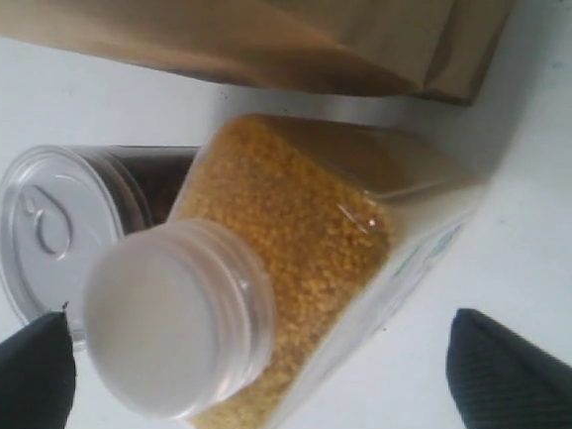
> How much space is there between your fingertips and the yellow white-capped bottle at (285, 248)? Reply in plain English.
Approximately 2.8 cm.
